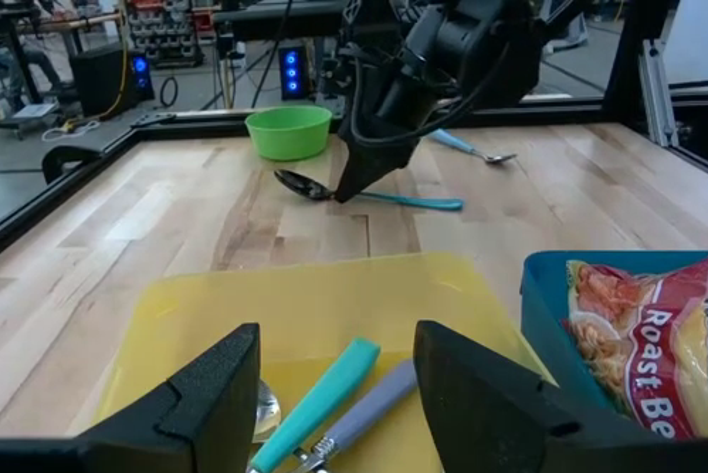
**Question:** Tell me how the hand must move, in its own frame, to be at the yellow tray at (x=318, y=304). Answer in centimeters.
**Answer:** right: 0.2 centimeters, down: 6.2 centimeters, forward: 15.0 centimeters

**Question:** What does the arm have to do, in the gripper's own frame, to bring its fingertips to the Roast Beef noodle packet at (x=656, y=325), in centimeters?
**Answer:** right: 13.4 centimeters, down: 3.2 centimeters, forward: 6.7 centimeters

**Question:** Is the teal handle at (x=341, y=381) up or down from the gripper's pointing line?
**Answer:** down

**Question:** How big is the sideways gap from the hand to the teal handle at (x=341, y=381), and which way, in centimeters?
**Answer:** right: 1.4 centimeters

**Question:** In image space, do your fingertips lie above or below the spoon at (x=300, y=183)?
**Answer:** below

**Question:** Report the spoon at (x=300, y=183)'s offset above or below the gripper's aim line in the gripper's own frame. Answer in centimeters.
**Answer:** down: 4.2 centimeters

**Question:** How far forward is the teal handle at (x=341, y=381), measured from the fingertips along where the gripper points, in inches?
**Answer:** 4.7 inches

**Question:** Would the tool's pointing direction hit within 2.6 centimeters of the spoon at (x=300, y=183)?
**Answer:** no

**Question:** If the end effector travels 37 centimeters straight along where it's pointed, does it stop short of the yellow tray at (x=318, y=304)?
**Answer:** no

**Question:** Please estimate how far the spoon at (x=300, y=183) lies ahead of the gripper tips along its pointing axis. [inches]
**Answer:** 16.8 inches

